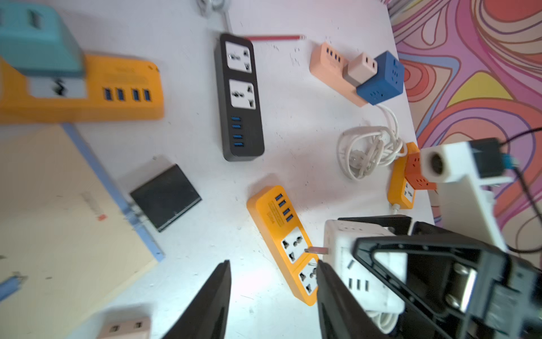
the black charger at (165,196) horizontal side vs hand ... left
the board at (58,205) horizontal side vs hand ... left
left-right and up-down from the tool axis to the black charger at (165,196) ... left by 10.9 cm; down by 2.5 cm
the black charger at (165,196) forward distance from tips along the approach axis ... 9.8 cm
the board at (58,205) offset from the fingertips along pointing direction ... 7.7 cm
